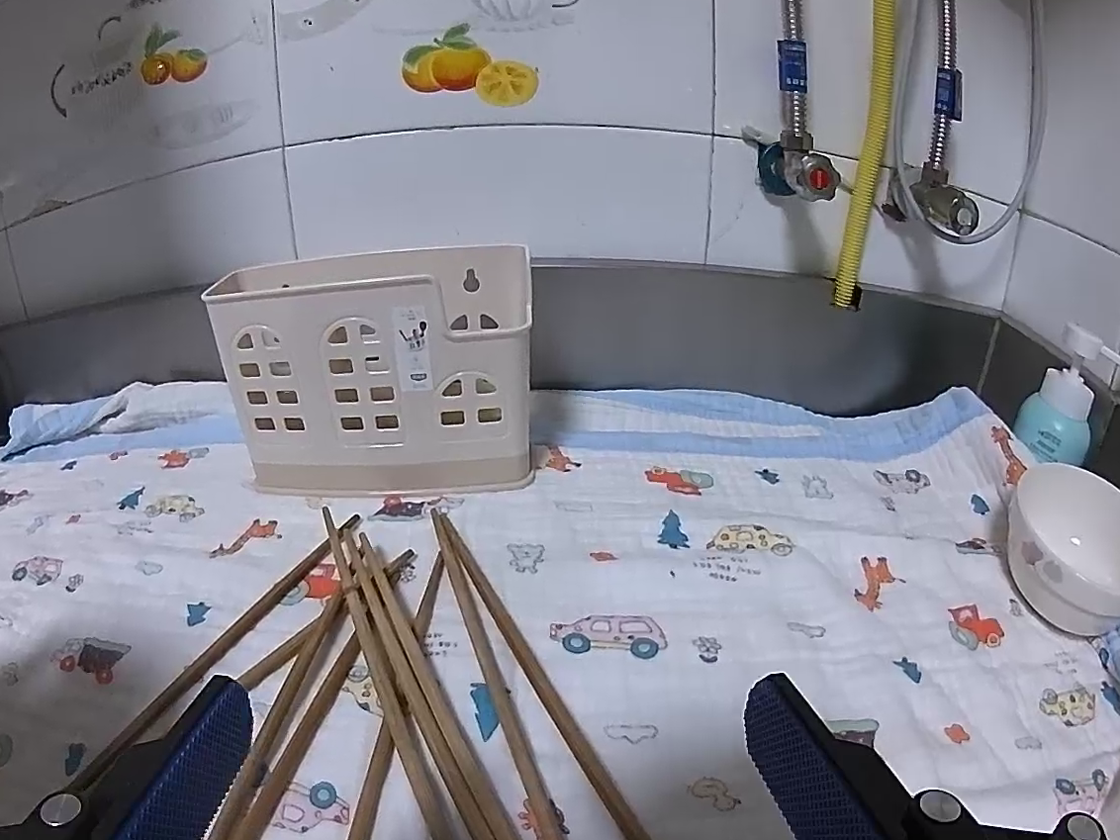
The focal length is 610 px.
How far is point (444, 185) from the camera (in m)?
0.416
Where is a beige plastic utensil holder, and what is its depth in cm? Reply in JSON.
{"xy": [371, 370], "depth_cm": 34.0}
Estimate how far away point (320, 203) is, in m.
0.425
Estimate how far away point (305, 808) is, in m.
0.218
